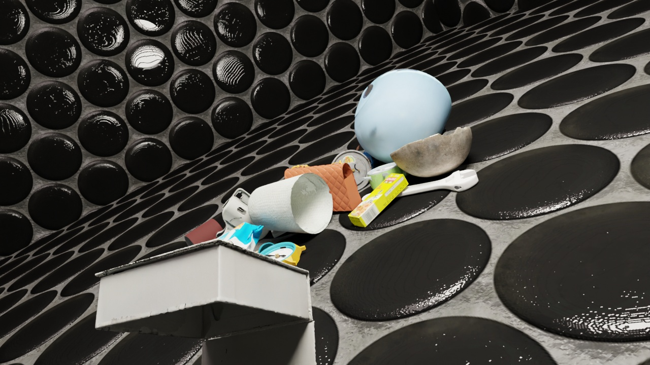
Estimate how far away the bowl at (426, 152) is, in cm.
100.4
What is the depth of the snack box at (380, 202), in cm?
98.5
